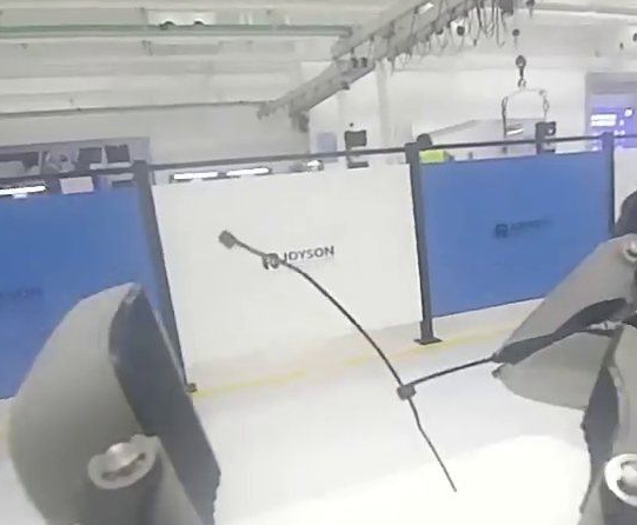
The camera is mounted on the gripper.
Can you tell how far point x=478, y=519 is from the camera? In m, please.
about 0.50m
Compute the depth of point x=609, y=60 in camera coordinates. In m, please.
about 5.08m
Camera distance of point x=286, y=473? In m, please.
about 2.05m
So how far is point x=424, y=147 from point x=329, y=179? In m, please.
about 0.63m
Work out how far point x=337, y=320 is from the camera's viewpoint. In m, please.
about 3.32m
